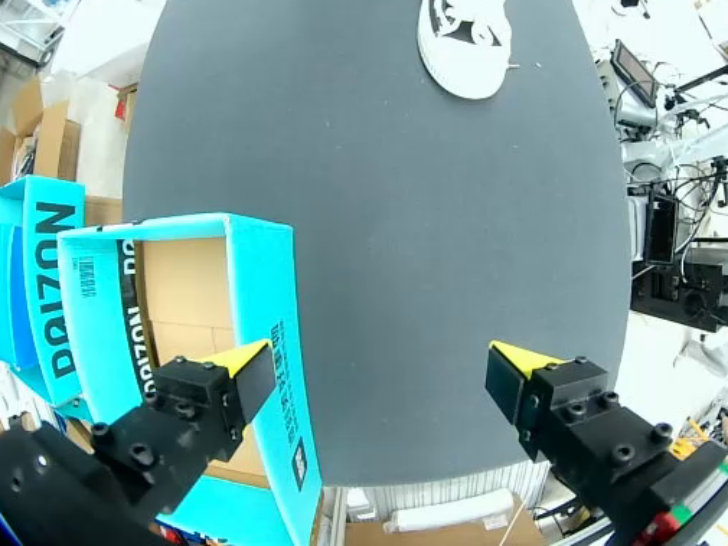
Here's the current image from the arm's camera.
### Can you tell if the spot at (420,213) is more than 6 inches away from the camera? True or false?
true

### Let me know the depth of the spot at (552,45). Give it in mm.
Roughly 269 millimetres from the viewpoint.

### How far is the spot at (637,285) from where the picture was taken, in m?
Looks like 0.991 metres.

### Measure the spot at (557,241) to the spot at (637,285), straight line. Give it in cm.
About 125.2 centimetres.

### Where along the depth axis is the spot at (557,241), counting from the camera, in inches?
Roughly 12.0 inches from the viewpoint.

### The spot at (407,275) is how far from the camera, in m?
Roughly 0.315 metres from the viewpoint.

